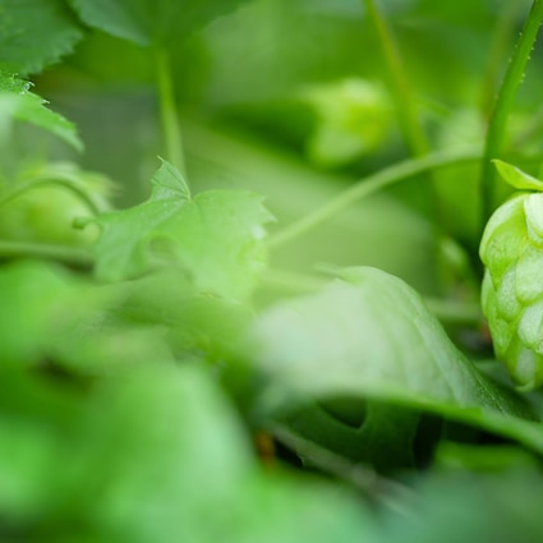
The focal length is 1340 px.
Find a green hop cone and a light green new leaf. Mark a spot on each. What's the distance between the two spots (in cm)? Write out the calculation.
Green hop cone: pixel (542, 276), depth: about 24.0 cm
Light green new leaf: pixel (371, 348), depth: about 20.4 cm
Gap in the image plane: about 3.2 cm
Depth gap = 24.0 - 20.4 = 3.6 cm
Straight-line distance = sqrt(gap in the image plane^2 + depth gap^2) = sqrt(3.2^2 + 3.6^2) = 4.8 cm
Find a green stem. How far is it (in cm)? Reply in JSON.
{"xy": [372, 188], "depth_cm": 31.0}
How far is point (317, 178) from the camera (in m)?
0.415
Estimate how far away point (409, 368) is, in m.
0.211
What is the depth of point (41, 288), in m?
0.192
